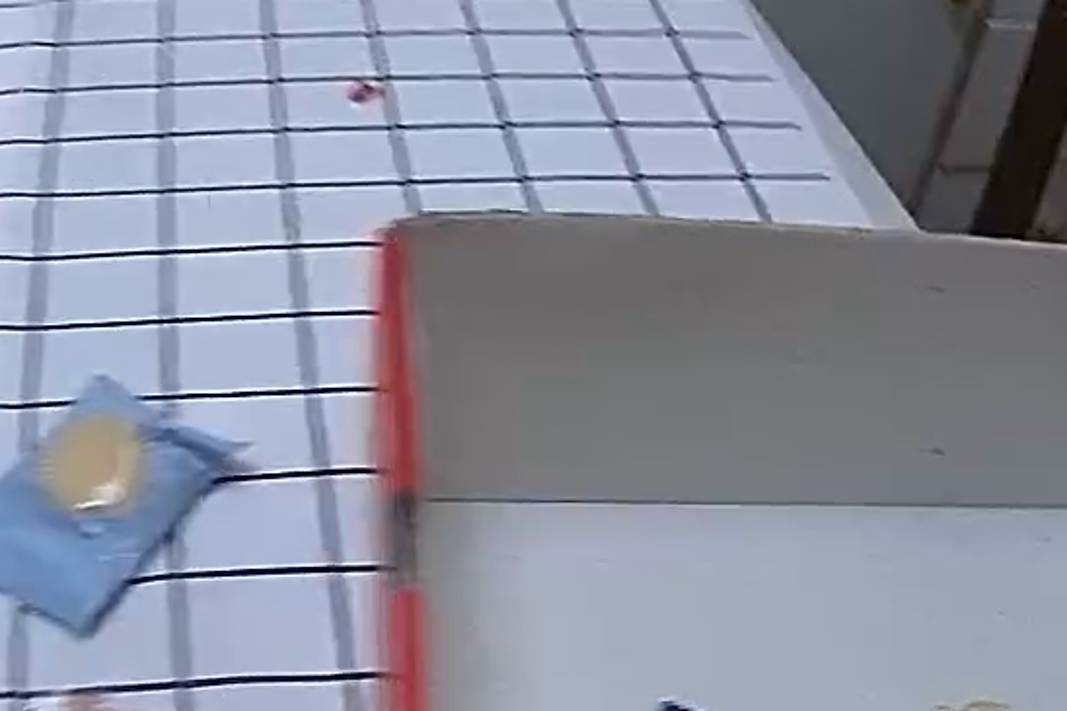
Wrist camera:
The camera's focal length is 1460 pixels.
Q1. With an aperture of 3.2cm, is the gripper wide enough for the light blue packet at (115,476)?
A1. no

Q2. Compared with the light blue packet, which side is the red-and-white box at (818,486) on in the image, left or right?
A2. right

